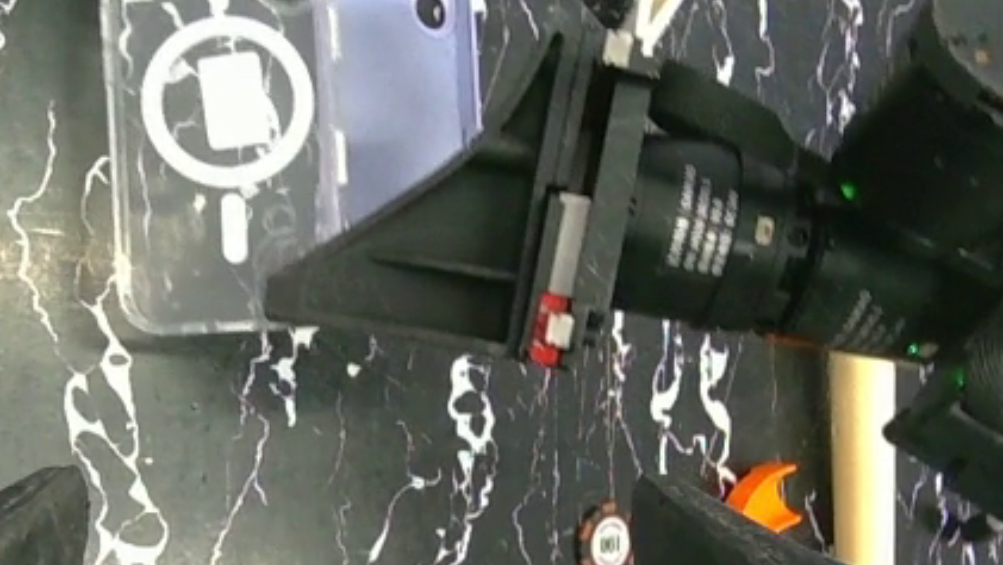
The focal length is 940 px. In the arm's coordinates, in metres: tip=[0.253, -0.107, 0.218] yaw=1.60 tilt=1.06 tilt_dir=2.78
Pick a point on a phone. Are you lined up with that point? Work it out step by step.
Phone: pixel (410, 72)
Where the gripper would land, going straight down: (30, 460)
Error right in the picture ≈ 0.148 m
Error up in the picture ≈ 0.162 m
Picture right, in the arm's axes = (cos(yaw), sin(yaw)) = (cos(1.60), sin(1.60)) = (-0.029, 1.000)
Picture up, in the arm's axes = (-sin(yaw), cos(yaw)) = (-1.000, -0.029)
Move = error right × picture right + error up × picture up = 0.148 × (-0.029, 1.000) + 0.162 × (-1.000, -0.029) = (-0.166, 0.143) m
New position = tip + move = (0.253, -0.107) + (-0.166, 0.143) = (0.087, 0.036) m
Distance to move = √((-0.166)² + 0.143²) = 0.219 m
Lined up (within 0.02 m)? 0.219 ≥ 0.02, so no
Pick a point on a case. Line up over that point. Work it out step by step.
Case: pixel (220, 72)
Where the gripper would land, going straight down: (30, 460)
Error right in the picture ≈ 0.050 m
Error up in the picture ≈ 0.132 m
Picture right, in the arm's axes = (cos(yaw), sin(yaw)) = (cos(1.60), sin(1.60)) = (-0.029, 1.000)
Picture up, in the arm's axes = (-sin(yaw), cos(yaw)) = (-1.000, -0.029)
Move = error right × picture right + error up × picture up = 0.050 × (-0.029, 1.000) + 0.132 × (-1.000, -0.029) = (-0.133, 0.046) m
New position = tip + move = (0.253, -0.107) + (-0.133, 0.046) = (0.120, -0.061) m
Distance to move = √((-0.133)² + 0.046²) = 0.141 m
Lined up before the move (within 0.02 m)? 0.141 ≥ 0.02, so no
